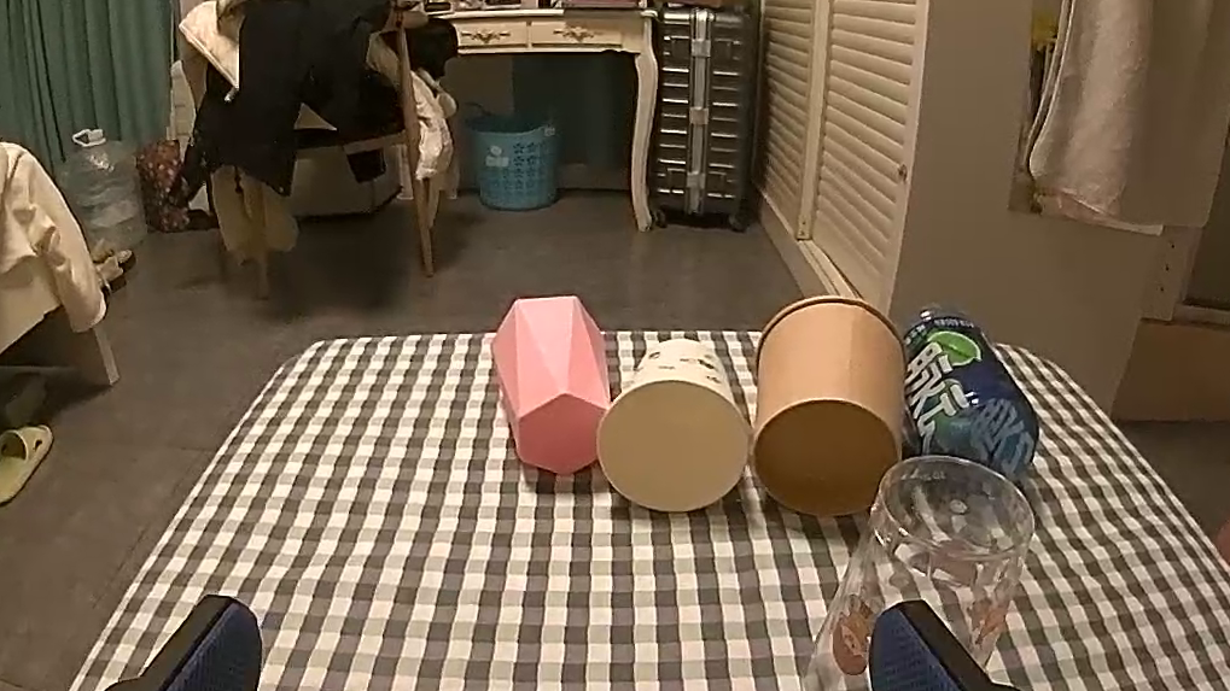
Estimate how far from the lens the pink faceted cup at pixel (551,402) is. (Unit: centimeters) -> Relative to the camera, the pink faceted cup at pixel (551,402) sits at a depth of 36.4 centimeters.
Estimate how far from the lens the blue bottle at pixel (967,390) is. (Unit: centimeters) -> Relative to the camera, the blue bottle at pixel (967,390) sits at a depth of 33.7 centimeters.
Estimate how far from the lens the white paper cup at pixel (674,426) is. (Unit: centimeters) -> Relative to the camera, the white paper cup at pixel (674,426) sits at a depth of 34.3 centimeters.
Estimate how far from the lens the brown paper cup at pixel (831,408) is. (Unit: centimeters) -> Relative to the camera, the brown paper cup at pixel (831,408) sits at a depth of 31.9 centimeters.
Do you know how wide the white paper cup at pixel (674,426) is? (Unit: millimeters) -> The physical width of the white paper cup at pixel (674,426) comes out to 72 millimeters.
